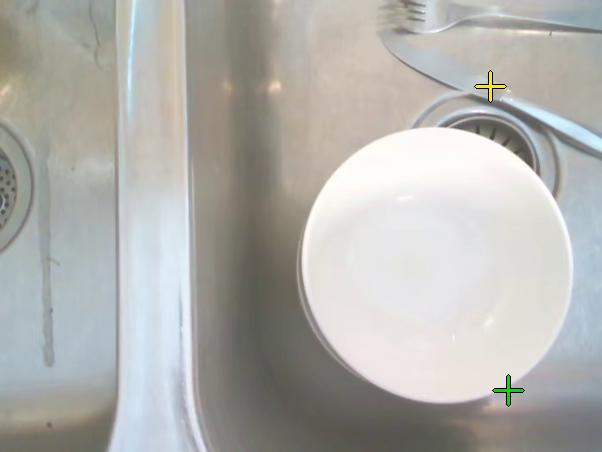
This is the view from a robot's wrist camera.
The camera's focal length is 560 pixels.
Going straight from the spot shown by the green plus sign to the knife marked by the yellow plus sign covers 22.8cm.
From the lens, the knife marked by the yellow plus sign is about 43.5cm away.
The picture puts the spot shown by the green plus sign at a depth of 41.6cm.
